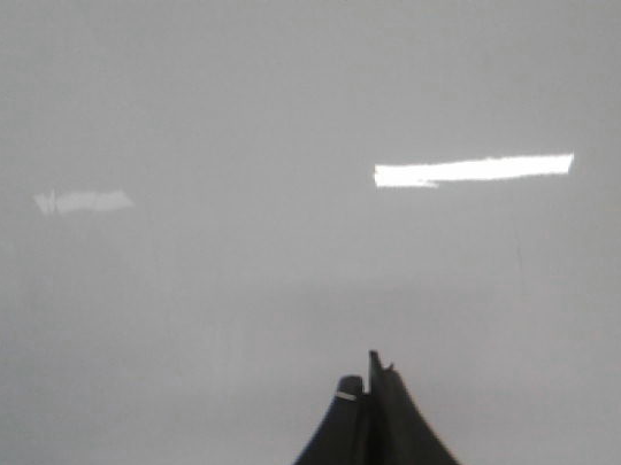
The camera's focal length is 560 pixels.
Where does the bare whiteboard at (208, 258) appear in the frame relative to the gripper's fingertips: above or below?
above
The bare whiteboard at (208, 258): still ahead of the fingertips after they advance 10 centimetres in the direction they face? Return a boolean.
true
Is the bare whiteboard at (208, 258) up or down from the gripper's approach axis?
down
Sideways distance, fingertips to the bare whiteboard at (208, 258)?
left by 10 centimetres
